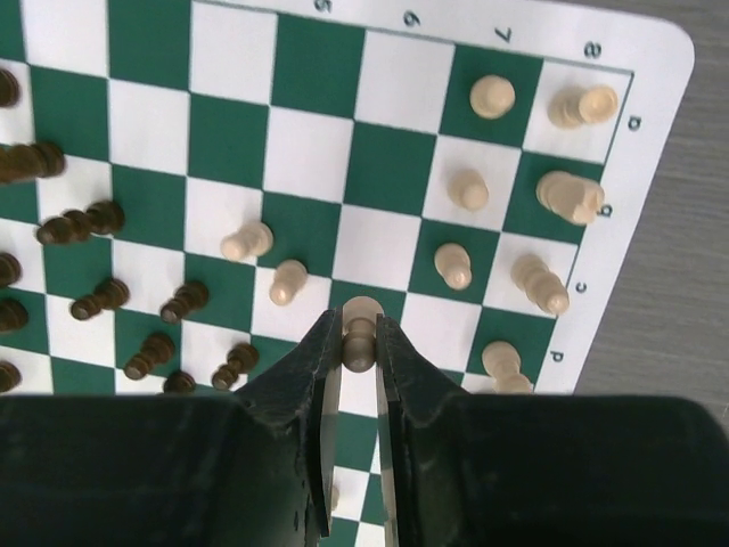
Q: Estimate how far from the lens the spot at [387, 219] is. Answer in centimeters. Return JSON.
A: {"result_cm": 20.6}
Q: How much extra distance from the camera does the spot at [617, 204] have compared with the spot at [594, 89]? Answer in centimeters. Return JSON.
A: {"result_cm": 3.9}
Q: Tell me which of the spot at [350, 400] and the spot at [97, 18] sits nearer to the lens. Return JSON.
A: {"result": "spot at [97, 18]"}
